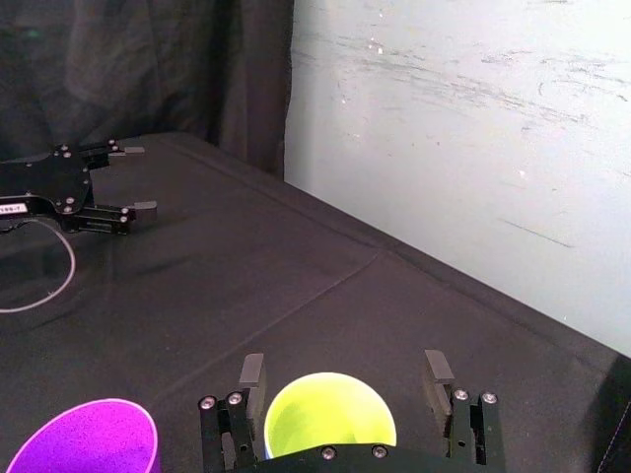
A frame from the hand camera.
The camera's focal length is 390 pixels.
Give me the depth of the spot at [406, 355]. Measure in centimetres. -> approximately 34.5 centimetres
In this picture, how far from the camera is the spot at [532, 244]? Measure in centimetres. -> approximately 63.8 centimetres
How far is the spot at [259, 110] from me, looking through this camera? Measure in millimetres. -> approximately 847 millimetres
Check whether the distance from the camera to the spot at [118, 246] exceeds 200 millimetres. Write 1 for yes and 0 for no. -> 1
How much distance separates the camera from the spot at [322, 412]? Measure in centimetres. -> approximately 22.5 centimetres
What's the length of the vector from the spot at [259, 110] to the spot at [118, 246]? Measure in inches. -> approximately 19.5 inches
